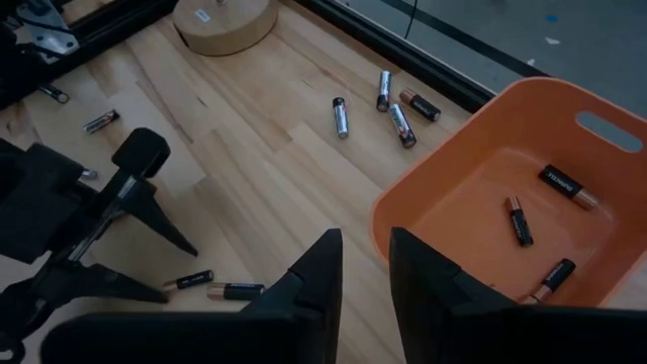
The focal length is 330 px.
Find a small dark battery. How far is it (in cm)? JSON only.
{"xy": [520, 223], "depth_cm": 27.3}
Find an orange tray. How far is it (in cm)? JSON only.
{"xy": [522, 134], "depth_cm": 29.8}
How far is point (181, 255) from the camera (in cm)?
31.1
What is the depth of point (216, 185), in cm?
34.4
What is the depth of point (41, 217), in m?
0.21
